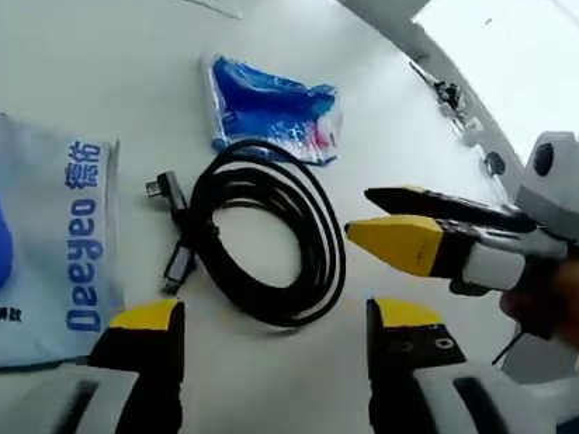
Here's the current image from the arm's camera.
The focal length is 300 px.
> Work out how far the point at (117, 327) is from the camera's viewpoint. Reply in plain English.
The camera sees the point at (117, 327) at a depth of 3.2 in.
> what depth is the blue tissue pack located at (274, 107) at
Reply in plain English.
From the viewpoint of this photo, the blue tissue pack located at (274, 107) is 9.2 in away.
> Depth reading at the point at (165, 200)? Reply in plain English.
Measured from the camera, the point at (165, 200) is 6.2 in away.
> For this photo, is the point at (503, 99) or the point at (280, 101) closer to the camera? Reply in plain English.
Between the point at (503, 99) and the point at (280, 101), the one more in the foreground is the point at (280, 101).
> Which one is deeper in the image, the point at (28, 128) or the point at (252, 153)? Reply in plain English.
Of the pair the point at (252, 153) and the point at (28, 128), the one farther out is the point at (252, 153).
